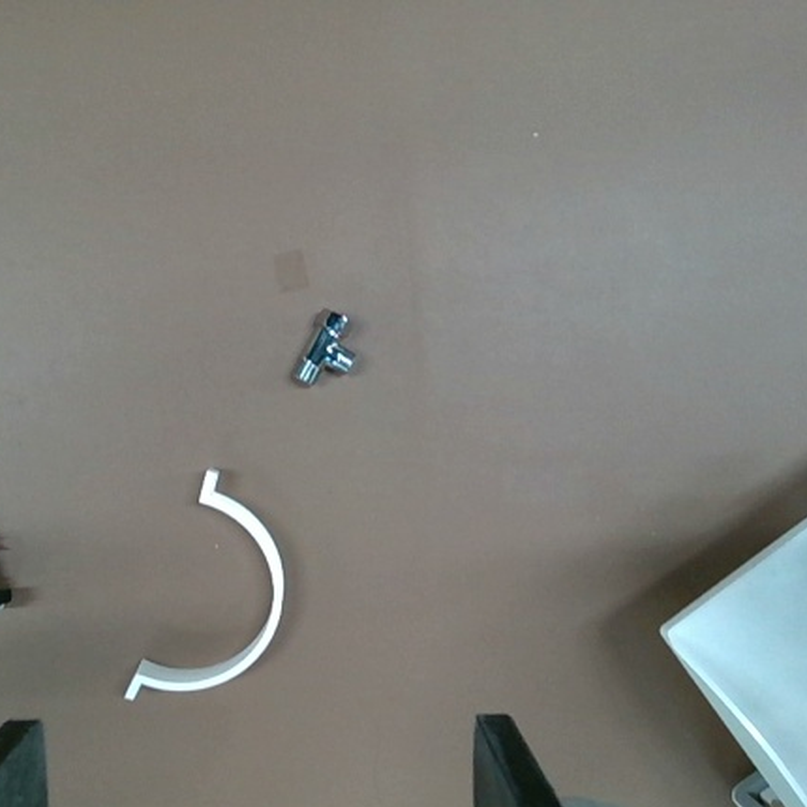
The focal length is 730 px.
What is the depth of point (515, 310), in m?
0.568
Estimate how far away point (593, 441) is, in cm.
58.0
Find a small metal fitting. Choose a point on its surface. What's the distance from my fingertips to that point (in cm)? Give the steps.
Where the fingertips would meet: pixel (264, 733), depth ~ 16.4 cm
Small metal fitting: pixel (327, 351), depth ~ 55.5 cm
Forward = object depth - fingertip depth = 55.5 - 16.4 = 39.1 cm
Right of the fingertips ~ 2.4 cm
Down from the fingertips ~ -14.3 cm
Total distance = sqrt(forward**2 + right**2 + down**2) = sqrt(39.1**2 + 2.4**2 + (-14.3)**2) = 41.7 cm
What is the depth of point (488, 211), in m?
0.559
